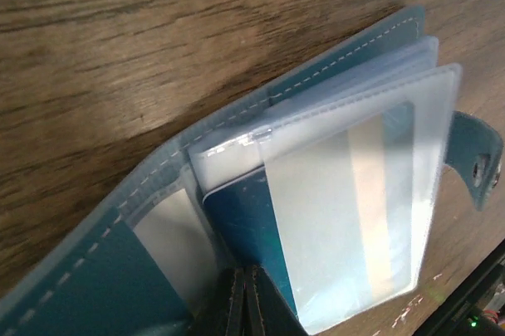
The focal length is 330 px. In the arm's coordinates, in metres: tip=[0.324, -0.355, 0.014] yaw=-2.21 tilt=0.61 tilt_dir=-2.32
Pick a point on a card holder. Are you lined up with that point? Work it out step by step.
Card holder: pixel (73, 299)
Where the gripper would land if lowered vertically: (233, 274)
Error right in the image ≈ -0.041 m
Error up in the image ≈ 0.023 m (measured in the arm's xy plane; from this camera angle, the point appears below the landing spot)
Image right, in the arm's axes = (cos(yaw), sin(yaw)) = (cos(-2.21), sin(-2.21)) = (-0.597, -0.803)
Image up, in the arm's axes = (-sin(yaw), cos(yaw)) = (0.803, -0.597)
Move = error right * image right + error up * image up = -0.041 * (-0.597, -0.803) + 0.023 * (0.803, -0.597) = (0.043, 0.019) m
Target = tip + move = (0.324, -0.355) + (0.043, 0.019) = (0.367, -0.336) m
Length of the move = sqrt(0.043^2 + 0.019^2) = 0.047 m
Lined up (within 0.02 m)? 0.047 >= 0.02, so no
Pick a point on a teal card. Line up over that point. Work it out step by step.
Teal card: pixel (242, 215)
Where the gripper would land if lowered vertically: (233, 274)
Error right in the image ≈ -0.002 m
Error up in the image ≈ 0.028 m
Image right, in the arm's axes = (cos(yaw), sin(yaw)) = (cos(-2.21), sin(-2.21)) = (-0.597, -0.803)
Image up, in the arm's axes = (-sin(yaw), cos(yaw)) = (0.803, -0.597)
Move = error right * image right + error up * image up = -0.002 * (-0.597, -0.803) + 0.028 * (0.803, -0.597) = (0.024, -0.015) m
Target = tip + move = (0.324, -0.355) + (0.024, -0.015) = (0.348, -0.370) m
Length of the move = sqrt(0.024^2 + (-0.015)^2) = 0.028 m
Lined up before moving (within 0.02 m)? 0.028 >= 0.02, so no
